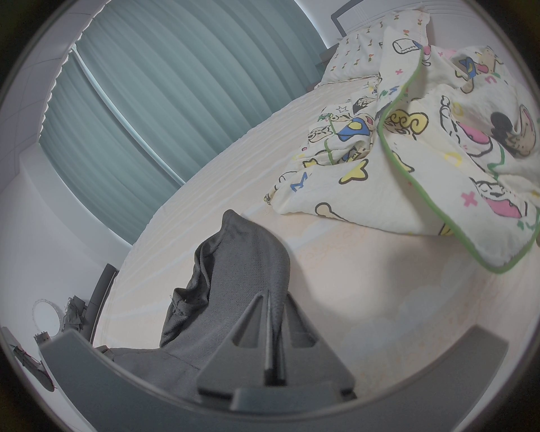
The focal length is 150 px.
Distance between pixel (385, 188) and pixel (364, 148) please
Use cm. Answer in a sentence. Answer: The direct distance between pixel (385, 188) and pixel (364, 148) works out to 5.8 cm.
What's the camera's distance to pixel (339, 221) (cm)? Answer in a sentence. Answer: In camera coordinates, pixel (339, 221) has a depth of 9.9 cm.
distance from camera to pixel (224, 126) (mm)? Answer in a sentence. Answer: From the viewpoint of this photo, pixel (224, 126) is 1085 mm away.
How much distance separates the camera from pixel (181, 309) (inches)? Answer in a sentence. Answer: The estimated depth of pixel (181, 309) from the camera is 3.9 in.
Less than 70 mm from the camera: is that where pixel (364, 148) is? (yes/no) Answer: no
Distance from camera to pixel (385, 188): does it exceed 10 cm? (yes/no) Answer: no
